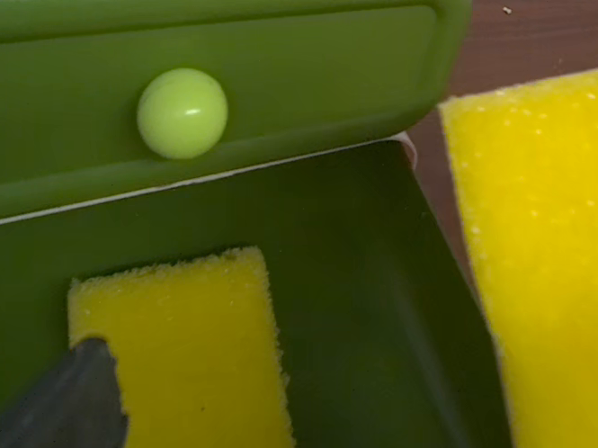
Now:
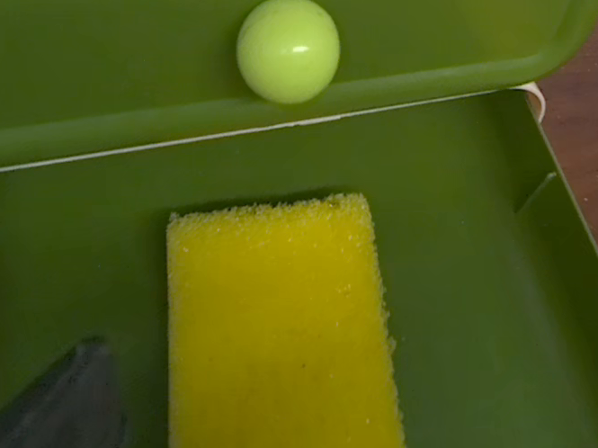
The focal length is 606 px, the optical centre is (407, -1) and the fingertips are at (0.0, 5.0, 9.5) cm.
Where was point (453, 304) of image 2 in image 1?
[337, 341]
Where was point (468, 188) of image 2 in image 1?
[350, 236]
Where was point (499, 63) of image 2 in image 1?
[368, 118]
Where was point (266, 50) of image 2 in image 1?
[163, 114]
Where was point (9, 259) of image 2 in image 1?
out of view
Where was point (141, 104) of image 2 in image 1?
[51, 170]
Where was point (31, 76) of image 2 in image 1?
out of view
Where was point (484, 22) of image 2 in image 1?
[349, 84]
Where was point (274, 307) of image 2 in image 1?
[174, 357]
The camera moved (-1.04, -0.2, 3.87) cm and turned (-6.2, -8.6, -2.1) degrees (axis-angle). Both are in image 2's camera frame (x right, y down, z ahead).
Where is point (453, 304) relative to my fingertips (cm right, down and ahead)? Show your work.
In image 1: (337, 341)
Lens distortion: small, but non-square pixels can throw off triangulation
Depth ≈ 21.5 cm
Right of the camera ≈ 1.6 cm
Down from the camera ≈ 10.1 cm
Offset = (right, down, depth) - fingertips = (1.6, 10.1, 21.5) - (0.0, 5.0, 9.5) = (1.6, 5.1, 12.0) cm
Would closing now pinch that exact spot? no
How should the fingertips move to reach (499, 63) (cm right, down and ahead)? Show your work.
In image 1: (368, 118)
Lens distortion: small
With the camera's turn undone = (368, 118) rotated by (6.2, 8.6, 2.1) degrees = (456, 51)
Disparity in x = 456 - 499 = -43 px
Pixels from centre = 456 - 407 = 49 px
Depth = (focal length × move right - pixels from centre × move ahead) / disparity = (606 × (-1.04) - 49 × 3.87) / (-43) = (-630.24 - 189.63) / (-43) = -819.87 / (-43) = 19.1 cm
Right of the camera = (x - centre x) × depth / focal length = (499 - 407) × 19.1 / 606 = 2.9 cm
Down from the camera = (y - centre y) × depth / focal length = (63 - (-1)) × 19.1 / 606 = 2.0 cm
Offset = (right, down, depth) - fingertips = (2.9, 2.0, 19.1) - (0.0, 5.0, 9.5) = (2.9, -3.0, 9.6) cm
Would closing now pinch that exact spot? no
